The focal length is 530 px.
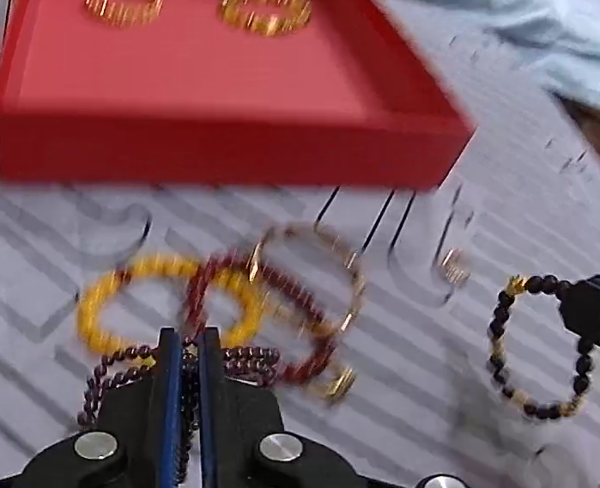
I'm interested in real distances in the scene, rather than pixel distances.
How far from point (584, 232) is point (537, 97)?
0.574ft

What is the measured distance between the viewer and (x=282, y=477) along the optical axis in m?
0.071

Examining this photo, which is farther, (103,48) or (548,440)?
(103,48)

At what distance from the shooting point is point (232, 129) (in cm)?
22.4

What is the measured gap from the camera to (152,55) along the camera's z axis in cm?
30.9

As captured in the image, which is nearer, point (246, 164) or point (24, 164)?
point (24, 164)

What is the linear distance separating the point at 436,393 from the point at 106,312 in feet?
0.487

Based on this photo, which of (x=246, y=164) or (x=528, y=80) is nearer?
(x=246, y=164)

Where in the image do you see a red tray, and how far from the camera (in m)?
(232, 146), 0.234 m

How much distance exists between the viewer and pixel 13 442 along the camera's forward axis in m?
0.157

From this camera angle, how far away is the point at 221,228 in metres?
0.244

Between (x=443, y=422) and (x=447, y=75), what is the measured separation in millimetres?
295

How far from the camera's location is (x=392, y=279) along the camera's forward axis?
0.261m

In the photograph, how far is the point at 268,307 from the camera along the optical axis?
0.747 ft

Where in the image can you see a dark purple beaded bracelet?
(116,378)

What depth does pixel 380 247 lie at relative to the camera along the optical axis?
10.65 inches

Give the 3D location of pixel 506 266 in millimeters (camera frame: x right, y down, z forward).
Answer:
(121, 14, 293)

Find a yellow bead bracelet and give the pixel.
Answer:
(120,305)

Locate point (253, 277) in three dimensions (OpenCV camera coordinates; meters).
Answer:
(-0.020, 0.015, 0.232)

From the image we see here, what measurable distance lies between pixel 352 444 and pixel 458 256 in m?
0.128
